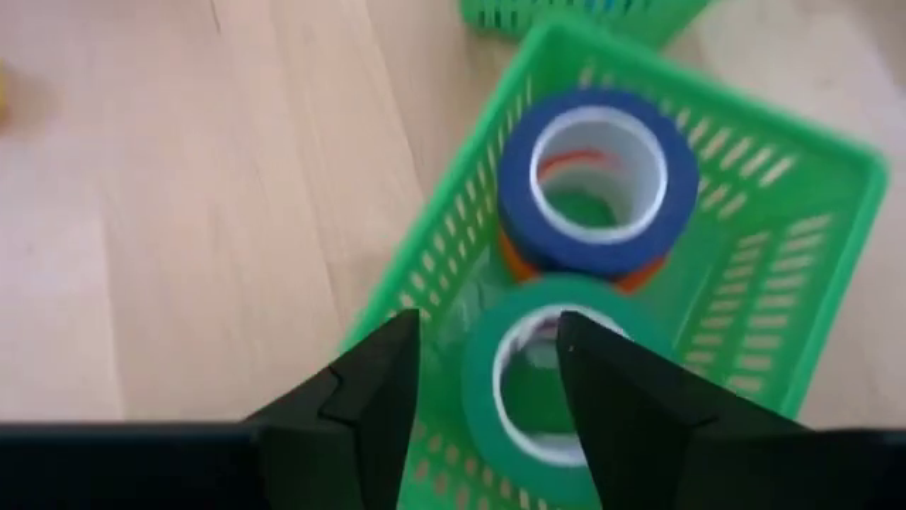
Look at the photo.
| the blue tape roll near column 612, row 257 left or right of hand | right |
| the green tape roll near column 540, row 459 camera distance (inches) | 4.9 |
| lateral and vertical end effector move to the green tape roll near column 540, row 459 (inches; positive means right and up) | [+0.5, -1.6] |
